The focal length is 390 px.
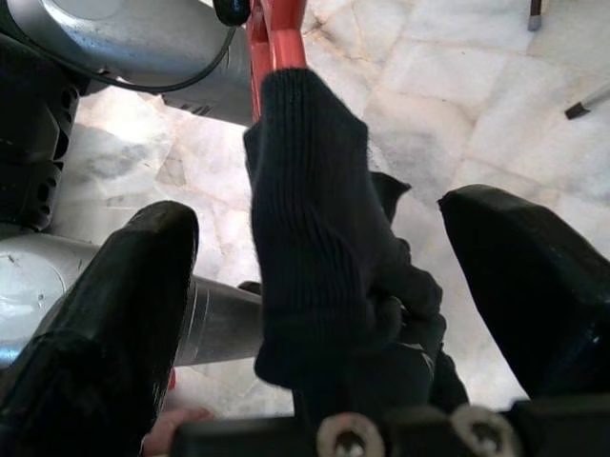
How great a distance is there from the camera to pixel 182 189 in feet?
3.311

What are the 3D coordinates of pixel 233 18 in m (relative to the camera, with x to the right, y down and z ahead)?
(-0.038, -0.109, 0.201)

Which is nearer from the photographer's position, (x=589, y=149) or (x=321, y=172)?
(x=321, y=172)

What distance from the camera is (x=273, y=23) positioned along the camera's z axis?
0.126 metres

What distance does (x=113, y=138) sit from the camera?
3.660 feet

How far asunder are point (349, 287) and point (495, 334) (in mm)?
37

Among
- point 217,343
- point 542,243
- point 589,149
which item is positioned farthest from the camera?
point 589,149

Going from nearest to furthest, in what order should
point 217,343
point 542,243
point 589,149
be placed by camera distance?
point 542,243 < point 217,343 < point 589,149

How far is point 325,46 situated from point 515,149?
0.526m

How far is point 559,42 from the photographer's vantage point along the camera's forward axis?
83.5 centimetres

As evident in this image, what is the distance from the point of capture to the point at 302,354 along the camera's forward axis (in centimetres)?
6.9

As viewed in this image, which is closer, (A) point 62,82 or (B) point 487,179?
(A) point 62,82

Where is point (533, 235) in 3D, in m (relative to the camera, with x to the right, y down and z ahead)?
(0.041, 0.002, 0.067)

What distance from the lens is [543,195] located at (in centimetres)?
76.1

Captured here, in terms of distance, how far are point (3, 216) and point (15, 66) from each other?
0.348 feet

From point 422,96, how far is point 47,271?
840mm

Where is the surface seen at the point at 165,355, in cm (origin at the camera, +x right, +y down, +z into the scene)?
(-2.7, 2.6, 7.5)

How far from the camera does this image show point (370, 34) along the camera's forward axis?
3.145 ft

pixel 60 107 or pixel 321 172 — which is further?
pixel 60 107

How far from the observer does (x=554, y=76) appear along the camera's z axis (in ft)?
2.688

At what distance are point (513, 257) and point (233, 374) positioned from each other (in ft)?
2.900

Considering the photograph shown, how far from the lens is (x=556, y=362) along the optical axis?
0.063 metres

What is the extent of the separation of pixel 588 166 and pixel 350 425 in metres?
0.907
